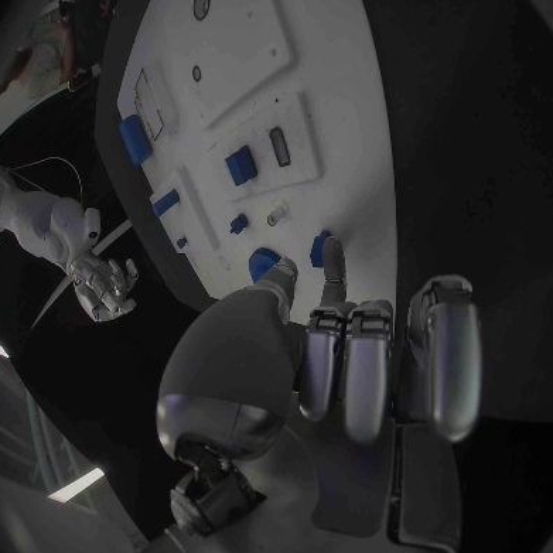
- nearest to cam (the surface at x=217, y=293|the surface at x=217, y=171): The surface at x=217, y=171.
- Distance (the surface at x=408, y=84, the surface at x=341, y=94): 4.1 cm.
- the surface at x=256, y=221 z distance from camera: 21.0 cm.
